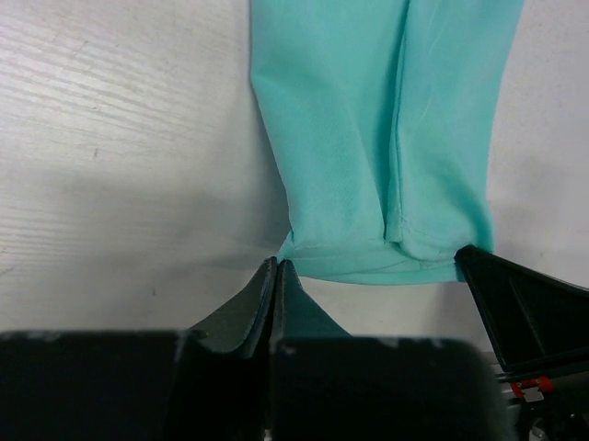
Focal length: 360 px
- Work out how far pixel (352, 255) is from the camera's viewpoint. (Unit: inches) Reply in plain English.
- From the viewpoint of this photo, pixel (352, 255) is 7.8 inches away.
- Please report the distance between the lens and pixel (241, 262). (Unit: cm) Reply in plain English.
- Along the camera's viewing axis, pixel (241, 262) is 18.8 centimeters out.
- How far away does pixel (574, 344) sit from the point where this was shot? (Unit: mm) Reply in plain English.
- From the viewpoint of this photo, pixel (574, 344) is 202 millimeters away.
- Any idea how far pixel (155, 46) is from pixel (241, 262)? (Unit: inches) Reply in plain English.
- distance from pixel (155, 46) to pixel (241, 262) is roughly 4.2 inches
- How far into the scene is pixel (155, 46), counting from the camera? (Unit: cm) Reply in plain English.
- The range from the camera to pixel (155, 46) is 15.3 centimeters.
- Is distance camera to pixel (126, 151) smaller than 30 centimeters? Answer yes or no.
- yes
